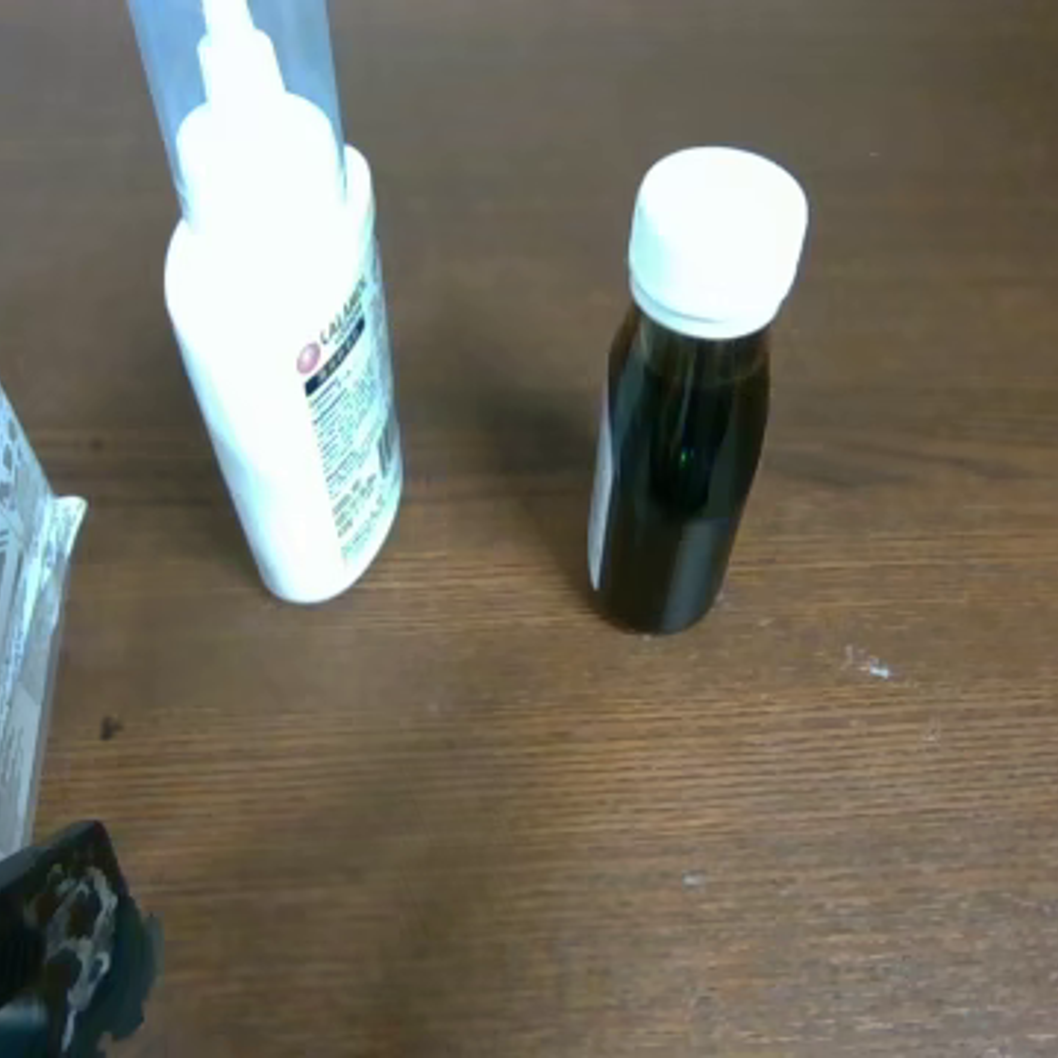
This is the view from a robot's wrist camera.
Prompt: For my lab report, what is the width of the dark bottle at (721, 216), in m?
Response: 0.03 m

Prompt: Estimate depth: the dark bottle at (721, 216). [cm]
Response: 16 cm

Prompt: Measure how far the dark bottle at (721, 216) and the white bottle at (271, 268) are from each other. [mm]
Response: 79 mm

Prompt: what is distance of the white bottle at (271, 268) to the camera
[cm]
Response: 17 cm

